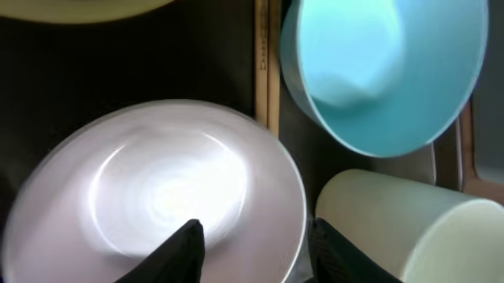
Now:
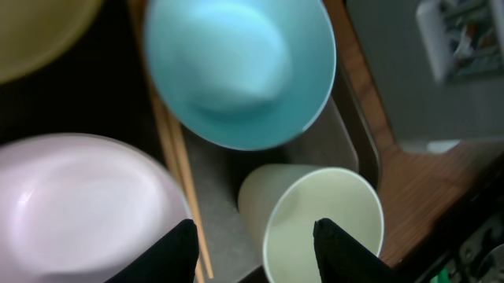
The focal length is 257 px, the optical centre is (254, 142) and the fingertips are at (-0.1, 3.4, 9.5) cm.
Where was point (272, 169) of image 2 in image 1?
[362, 176]
